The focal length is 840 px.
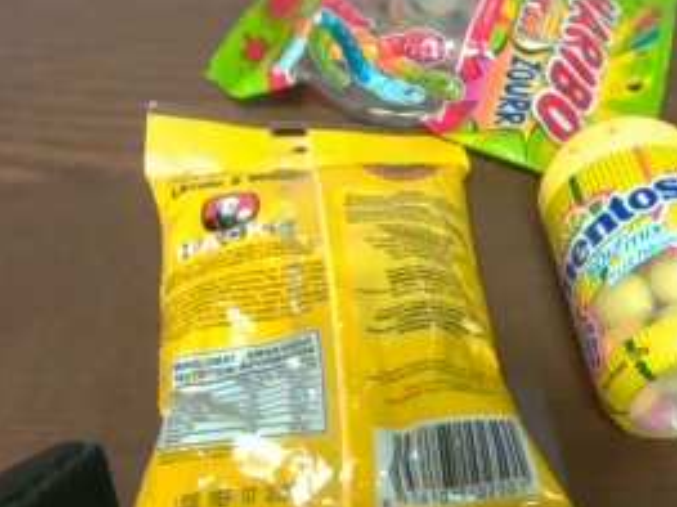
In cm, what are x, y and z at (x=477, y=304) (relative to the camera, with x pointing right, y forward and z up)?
(4.2, 25.1, -1.6)

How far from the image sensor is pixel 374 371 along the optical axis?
0.729 feet

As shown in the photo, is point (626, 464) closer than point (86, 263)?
Yes

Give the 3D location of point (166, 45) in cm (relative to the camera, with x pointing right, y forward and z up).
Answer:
(-7.3, 37.8, 9.1)

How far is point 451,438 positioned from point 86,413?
0.368 feet

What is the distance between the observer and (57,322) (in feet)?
0.932

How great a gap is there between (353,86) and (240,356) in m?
0.143

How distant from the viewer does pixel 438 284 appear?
0.248m

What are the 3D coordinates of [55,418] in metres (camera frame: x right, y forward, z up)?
(-0.079, 0.263, -0.047)

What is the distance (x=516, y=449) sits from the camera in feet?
0.707

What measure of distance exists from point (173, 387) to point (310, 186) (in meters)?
0.077

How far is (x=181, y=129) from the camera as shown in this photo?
301mm

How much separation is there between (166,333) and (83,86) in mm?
152

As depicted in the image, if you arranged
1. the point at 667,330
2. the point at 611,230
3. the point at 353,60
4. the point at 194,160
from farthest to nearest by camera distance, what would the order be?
the point at 353,60 > the point at 194,160 > the point at 611,230 > the point at 667,330

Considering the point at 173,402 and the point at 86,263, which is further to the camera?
the point at 86,263

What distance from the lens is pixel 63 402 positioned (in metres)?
0.266

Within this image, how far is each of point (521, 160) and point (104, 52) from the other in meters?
0.186

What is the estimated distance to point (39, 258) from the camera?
302mm

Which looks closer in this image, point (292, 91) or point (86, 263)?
point (86, 263)

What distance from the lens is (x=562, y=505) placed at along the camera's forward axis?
211mm

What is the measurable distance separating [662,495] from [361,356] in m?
0.098

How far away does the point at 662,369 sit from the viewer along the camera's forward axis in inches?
8.18

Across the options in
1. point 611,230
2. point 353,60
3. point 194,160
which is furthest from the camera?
point 353,60
